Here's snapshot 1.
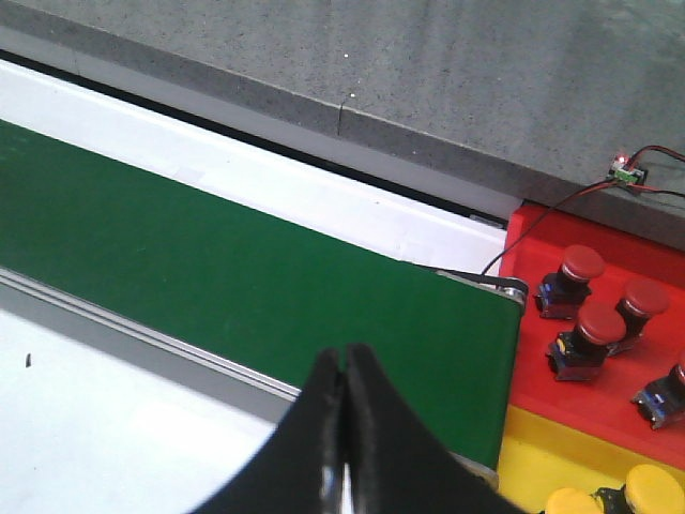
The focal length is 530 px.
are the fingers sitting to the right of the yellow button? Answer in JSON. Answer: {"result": false}
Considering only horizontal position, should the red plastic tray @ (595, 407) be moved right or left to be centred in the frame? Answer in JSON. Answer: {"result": "left"}
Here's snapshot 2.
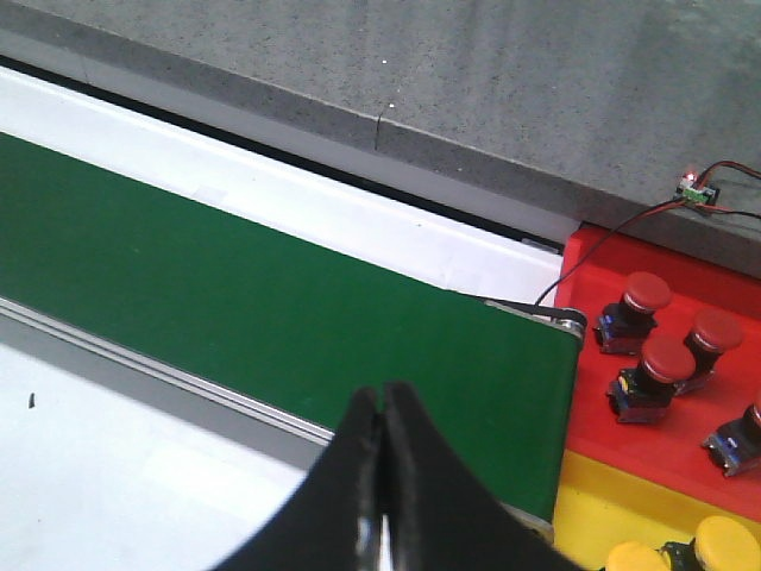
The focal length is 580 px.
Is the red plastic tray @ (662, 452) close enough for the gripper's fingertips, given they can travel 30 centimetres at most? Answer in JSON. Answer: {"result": false}
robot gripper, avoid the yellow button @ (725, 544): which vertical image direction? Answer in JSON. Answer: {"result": "up"}
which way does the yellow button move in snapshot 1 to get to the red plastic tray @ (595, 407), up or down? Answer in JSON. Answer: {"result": "up"}
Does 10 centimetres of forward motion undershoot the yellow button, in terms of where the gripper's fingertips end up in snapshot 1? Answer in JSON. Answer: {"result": true}
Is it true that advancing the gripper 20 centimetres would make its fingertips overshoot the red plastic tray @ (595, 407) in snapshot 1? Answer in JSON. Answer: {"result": false}
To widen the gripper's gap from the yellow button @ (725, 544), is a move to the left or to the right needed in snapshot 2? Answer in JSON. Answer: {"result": "left"}
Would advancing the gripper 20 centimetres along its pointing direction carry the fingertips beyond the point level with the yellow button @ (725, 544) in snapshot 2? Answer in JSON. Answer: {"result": true}
